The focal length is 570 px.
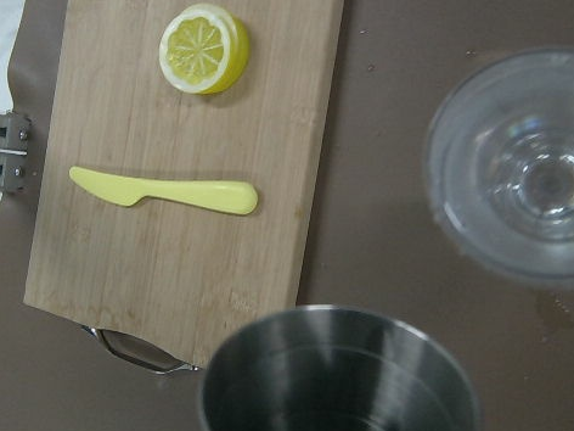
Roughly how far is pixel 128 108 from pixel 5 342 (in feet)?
0.820

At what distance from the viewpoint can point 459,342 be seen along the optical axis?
34.5 centimetres

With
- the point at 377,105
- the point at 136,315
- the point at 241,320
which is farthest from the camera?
the point at 136,315

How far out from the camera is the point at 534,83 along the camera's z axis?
0.166 m

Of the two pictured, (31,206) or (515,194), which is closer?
(515,194)

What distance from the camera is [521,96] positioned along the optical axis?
0.557 feet

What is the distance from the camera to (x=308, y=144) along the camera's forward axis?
1.208ft

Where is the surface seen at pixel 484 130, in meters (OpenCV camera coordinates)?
(0.061, -0.026, 0.176)

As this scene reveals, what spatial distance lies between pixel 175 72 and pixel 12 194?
218 mm

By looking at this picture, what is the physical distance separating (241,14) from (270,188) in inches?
4.89

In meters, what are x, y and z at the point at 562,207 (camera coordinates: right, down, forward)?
(0.096, -0.003, 0.200)

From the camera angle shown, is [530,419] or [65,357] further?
[65,357]

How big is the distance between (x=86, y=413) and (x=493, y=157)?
407 mm

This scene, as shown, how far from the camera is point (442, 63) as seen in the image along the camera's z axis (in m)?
0.347

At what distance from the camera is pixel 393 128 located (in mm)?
360

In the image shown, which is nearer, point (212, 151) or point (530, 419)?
point (530, 419)

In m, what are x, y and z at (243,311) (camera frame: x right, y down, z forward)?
(-0.030, 0.065, 0.389)

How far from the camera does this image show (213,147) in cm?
39.8

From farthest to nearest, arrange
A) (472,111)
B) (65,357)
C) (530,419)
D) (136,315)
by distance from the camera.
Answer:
(65,357)
(136,315)
(530,419)
(472,111)

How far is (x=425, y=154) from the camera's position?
1.157ft

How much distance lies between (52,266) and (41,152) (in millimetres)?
100

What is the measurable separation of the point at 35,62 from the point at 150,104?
0.145 meters

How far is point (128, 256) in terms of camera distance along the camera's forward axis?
43.0 cm
